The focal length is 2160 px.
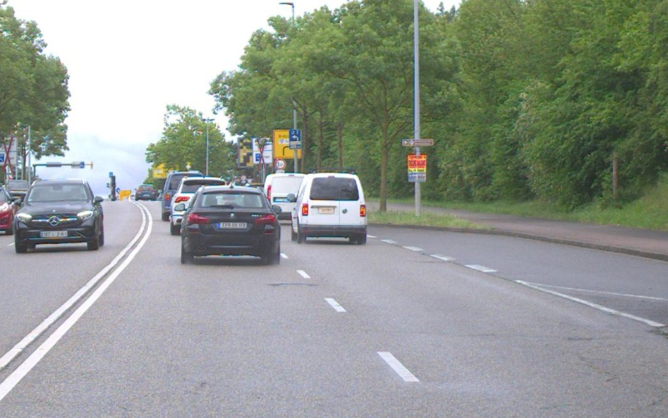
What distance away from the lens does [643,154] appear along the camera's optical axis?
64.6m

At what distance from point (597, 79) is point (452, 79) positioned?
25.2ft

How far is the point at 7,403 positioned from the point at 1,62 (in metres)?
61.0

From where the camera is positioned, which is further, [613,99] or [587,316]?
[613,99]

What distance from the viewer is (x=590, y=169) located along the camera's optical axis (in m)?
69.6

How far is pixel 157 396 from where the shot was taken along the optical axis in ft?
51.8

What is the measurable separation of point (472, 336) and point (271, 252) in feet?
55.2

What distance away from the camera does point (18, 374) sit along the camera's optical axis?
17.3 m

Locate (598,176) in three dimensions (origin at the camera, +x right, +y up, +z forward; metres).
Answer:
(8.42, 1.04, 69.26)

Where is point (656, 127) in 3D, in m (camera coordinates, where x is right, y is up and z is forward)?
(9.37, 2.37, 63.32)

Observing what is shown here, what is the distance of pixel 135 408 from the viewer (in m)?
14.8

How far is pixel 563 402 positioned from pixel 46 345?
21.6 feet

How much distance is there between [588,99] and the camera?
69999mm

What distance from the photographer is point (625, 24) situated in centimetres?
6824

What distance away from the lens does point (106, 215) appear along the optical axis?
4923 centimetres

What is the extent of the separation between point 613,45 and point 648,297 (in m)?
37.5

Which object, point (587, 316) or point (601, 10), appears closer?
point (587, 316)

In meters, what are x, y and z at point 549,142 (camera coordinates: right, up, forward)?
(7.82, 2.41, 78.84)

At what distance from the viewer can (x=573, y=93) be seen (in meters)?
70.2

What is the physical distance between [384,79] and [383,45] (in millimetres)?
1450

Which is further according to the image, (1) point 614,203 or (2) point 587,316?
(1) point 614,203
